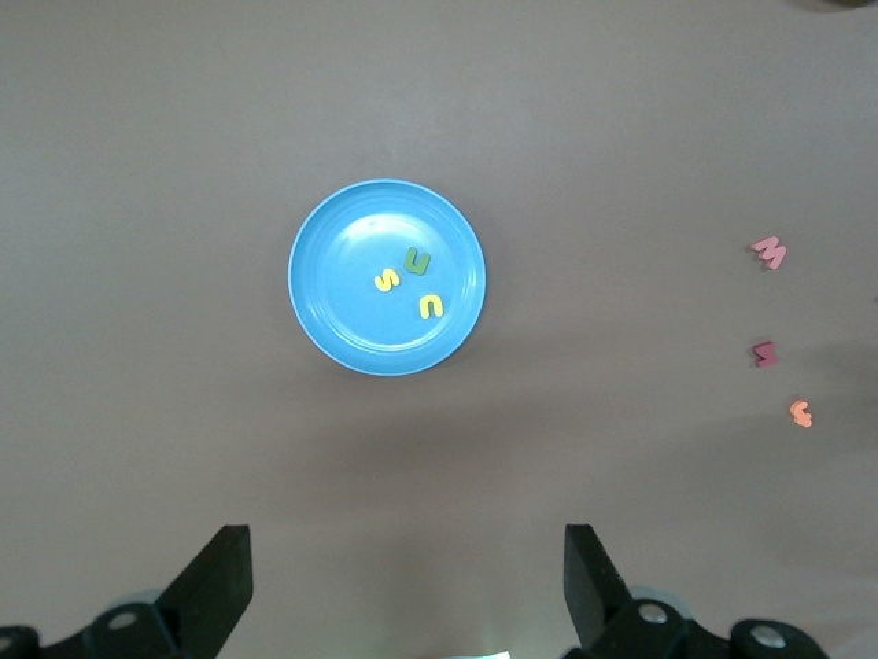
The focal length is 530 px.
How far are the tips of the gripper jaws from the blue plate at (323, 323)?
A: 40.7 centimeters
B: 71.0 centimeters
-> A
